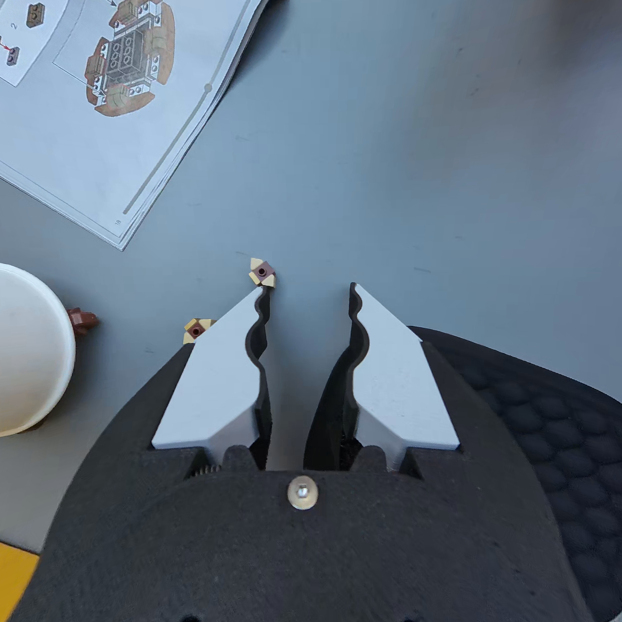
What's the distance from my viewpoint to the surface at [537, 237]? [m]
Its depth is about 0.159 meters.

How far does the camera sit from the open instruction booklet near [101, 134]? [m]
Its depth is about 0.159 meters.

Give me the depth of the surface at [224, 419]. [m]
It's roughly 0.068 meters from the lens.

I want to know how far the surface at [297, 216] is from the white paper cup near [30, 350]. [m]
Best guess: 0.147 meters.

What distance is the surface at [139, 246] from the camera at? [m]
Roughly 0.157 meters.

